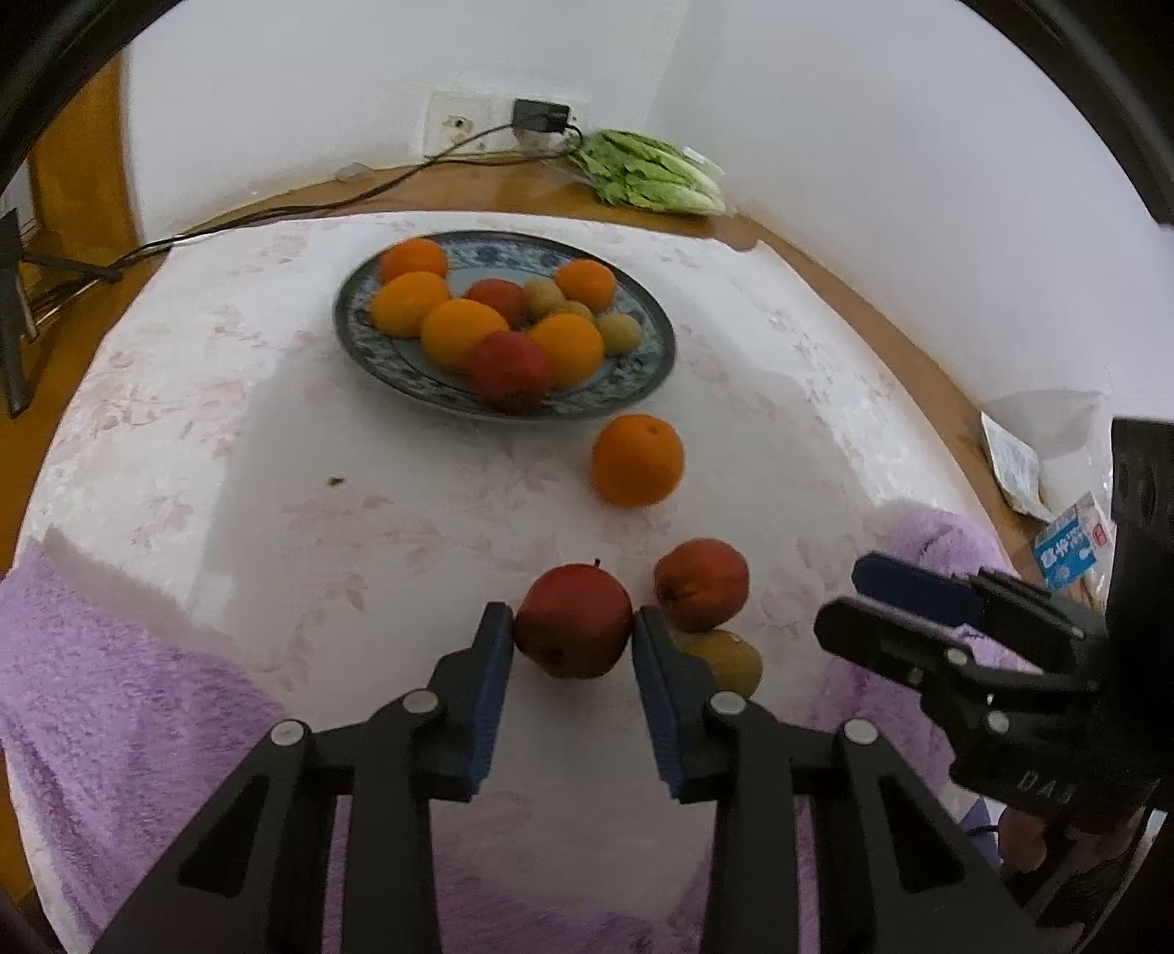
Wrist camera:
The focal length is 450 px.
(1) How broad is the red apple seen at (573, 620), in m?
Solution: Somewhere near 0.030 m.
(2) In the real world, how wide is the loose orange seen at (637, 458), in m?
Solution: Best guess: 0.035 m.
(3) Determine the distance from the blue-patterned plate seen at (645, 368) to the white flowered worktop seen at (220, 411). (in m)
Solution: It's about 0.203 m.
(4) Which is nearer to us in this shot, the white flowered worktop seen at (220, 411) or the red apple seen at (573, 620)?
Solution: The closer one is the red apple.
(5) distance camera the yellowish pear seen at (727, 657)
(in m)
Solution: Roughly 0.127 m from the viewpoint.
